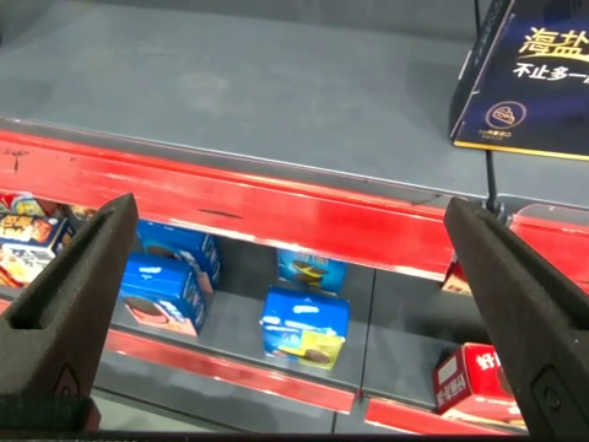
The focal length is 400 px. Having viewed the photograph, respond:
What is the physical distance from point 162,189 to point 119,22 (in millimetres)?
162

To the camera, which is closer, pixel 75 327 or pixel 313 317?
pixel 75 327

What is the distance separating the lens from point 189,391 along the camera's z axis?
78.4 centimetres

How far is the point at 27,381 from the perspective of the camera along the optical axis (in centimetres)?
6.1

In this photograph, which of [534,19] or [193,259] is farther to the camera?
[193,259]

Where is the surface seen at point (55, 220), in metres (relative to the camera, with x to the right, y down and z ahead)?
(-0.325, -0.001, 0.523)

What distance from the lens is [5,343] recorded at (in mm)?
67

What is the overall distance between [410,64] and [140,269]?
410 mm

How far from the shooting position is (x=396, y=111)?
0.815 ft

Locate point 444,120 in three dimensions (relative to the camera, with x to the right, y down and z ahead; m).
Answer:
(0.088, -0.059, 0.244)

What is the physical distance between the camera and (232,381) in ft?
1.947

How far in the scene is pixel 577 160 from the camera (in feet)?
0.736

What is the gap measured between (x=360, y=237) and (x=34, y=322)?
0.176 meters

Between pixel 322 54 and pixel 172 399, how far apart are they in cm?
73.0

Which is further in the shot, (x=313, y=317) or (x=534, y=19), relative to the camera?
(x=313, y=317)

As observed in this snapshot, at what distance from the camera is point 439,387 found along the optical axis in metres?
0.544

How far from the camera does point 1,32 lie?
0.968ft
